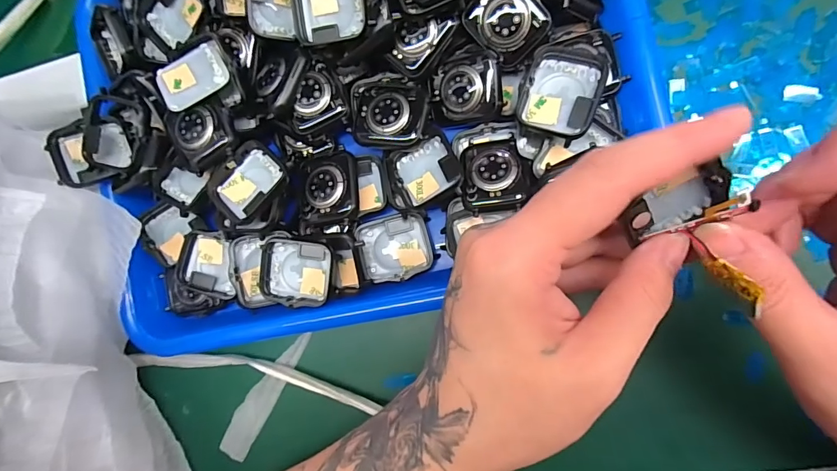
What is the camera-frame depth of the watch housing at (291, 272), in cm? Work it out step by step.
Opposite edges: (260, 273), (331, 273)
Real size across the view ≈ 4.2 cm
Apparent size = 331 - 260 = 71 px
Focal length ≈ 430 px
Depth = focal length * real size / apparent size = 430 * 4.2 / 71 = 25.4 cm
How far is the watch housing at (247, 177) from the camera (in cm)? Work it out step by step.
Opposite edges: (218, 209), (273, 154)
Real size across the view ≈ 4.5 cm
Apparent size = sqrt((273 - 218)^2 + (209 - 154)^2) = 78 px
Depth = focal length * real size / apparent size = 430 * 4.5 / 78 = 24.8 cm
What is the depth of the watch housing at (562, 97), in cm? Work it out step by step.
Opposite edges: (573, 47), (550, 133)
Real size across the view ≈ 4.6 cm
Apparent size = sqrt((573 - 550)^2 + (133 - 47)^2) = 89 px
Depth = focal length * real size / apparent size = 430 * 4.6 / 89 = 22.2 cm
